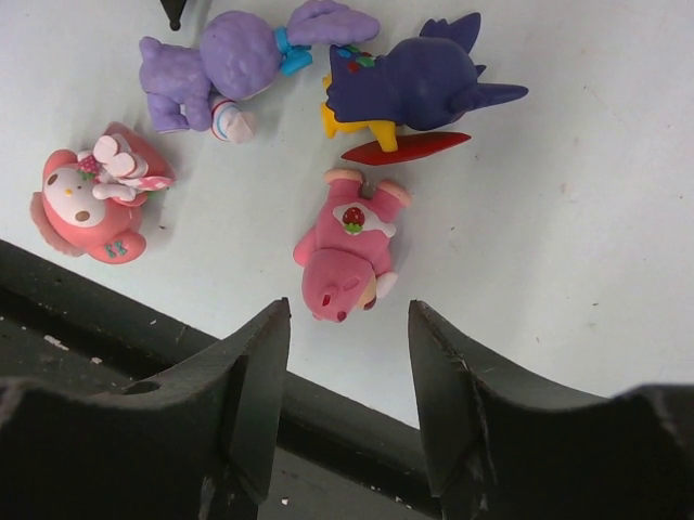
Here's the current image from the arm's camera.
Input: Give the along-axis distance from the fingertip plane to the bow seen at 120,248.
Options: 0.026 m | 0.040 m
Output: 0.040 m
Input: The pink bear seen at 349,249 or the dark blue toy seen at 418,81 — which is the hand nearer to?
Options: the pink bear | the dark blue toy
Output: the pink bear
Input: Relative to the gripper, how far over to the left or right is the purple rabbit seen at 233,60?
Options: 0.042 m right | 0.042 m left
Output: 0.042 m left
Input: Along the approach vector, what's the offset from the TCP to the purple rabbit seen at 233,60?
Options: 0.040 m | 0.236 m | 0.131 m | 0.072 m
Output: 0.072 m
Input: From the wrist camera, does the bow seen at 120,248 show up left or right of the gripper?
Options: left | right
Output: left
